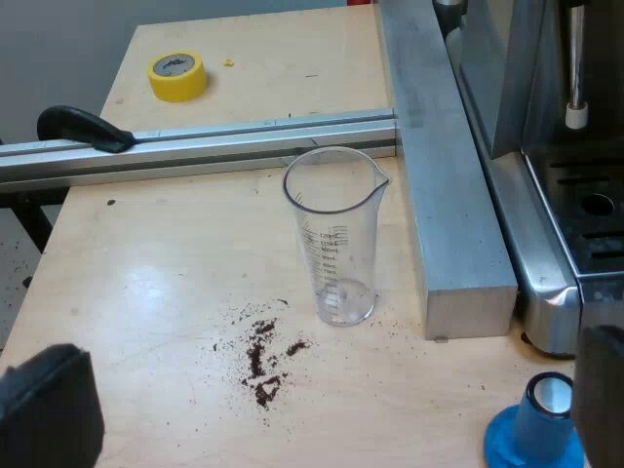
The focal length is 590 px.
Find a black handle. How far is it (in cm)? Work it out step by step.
Position in the image: (83, 127)
Edges: (37, 120), (136, 138)
Size in pixels = √((136 − 37)² + (138 − 120)²) = 101 px
Real size ≈ 9.2 cm
Distance = focal length × real size ÷ size in pixels = 590 × 9.2 ÷ 101 = 53.7 cm
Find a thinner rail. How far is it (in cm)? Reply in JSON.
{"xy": [195, 146], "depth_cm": 49.5}
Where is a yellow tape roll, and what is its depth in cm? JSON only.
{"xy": [177, 75], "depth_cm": 58.6}
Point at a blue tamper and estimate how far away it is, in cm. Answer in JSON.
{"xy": [541, 429], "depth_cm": 27.0}
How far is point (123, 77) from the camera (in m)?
0.636
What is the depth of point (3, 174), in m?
0.507
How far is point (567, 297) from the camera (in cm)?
32.6
